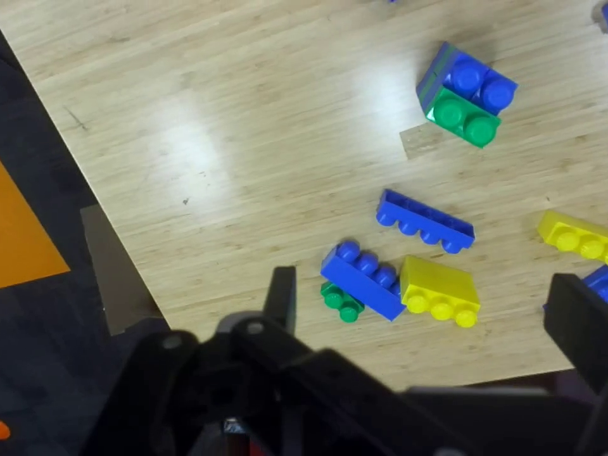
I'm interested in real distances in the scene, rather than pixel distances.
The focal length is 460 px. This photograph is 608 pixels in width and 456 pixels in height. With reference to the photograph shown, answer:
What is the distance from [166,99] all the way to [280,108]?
145mm

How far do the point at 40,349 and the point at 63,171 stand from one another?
34.50 inches

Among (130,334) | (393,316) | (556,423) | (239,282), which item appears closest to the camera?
(556,423)

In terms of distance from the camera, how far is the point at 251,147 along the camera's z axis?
0.608 m

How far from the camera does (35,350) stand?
205.1cm

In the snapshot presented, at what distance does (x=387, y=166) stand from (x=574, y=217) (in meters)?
0.251

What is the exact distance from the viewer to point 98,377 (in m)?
2.084

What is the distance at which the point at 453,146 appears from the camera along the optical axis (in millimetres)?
564

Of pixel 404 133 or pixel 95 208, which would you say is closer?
pixel 404 133

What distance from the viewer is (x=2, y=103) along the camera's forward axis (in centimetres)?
153.0

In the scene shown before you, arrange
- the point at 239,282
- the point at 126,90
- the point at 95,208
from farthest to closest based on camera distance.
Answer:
the point at 95,208 > the point at 239,282 > the point at 126,90

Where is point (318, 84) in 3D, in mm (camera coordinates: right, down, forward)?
(18, -173, 562)

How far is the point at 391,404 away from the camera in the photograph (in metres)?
0.082

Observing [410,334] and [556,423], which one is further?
[410,334]

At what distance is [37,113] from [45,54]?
1.069 m

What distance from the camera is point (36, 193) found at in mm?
1665

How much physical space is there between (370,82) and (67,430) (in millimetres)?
2398

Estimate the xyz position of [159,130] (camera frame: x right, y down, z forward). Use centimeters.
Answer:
(-18.6, -12.7, 62.2)

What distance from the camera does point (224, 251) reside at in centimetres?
68.3

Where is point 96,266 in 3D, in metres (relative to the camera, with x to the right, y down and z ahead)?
(-0.543, 0.103, 1.273)

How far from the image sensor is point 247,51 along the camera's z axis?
0.559m

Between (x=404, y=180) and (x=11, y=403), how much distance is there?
93.27 inches
